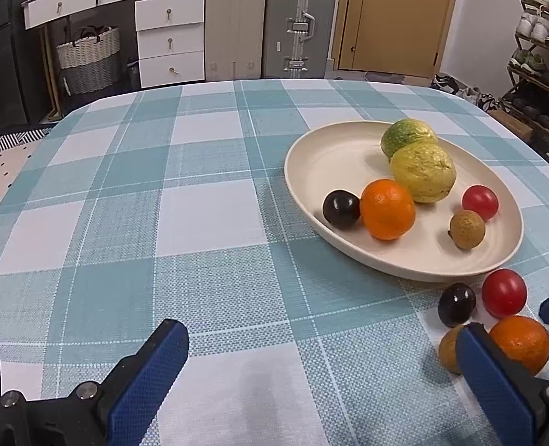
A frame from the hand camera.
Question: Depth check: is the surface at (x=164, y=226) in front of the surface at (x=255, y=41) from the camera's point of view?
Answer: Yep.

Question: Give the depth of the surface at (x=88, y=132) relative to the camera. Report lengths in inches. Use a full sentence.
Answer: The surface at (x=88, y=132) has a depth from the camera of 13.5 in.

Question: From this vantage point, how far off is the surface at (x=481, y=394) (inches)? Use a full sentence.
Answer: Along the camera's viewing axis, the surface at (x=481, y=394) is 2.9 in out.

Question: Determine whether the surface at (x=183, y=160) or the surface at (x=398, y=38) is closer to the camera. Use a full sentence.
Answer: Of the surface at (x=183, y=160) and the surface at (x=398, y=38), the shallower in depth is the surface at (x=183, y=160).

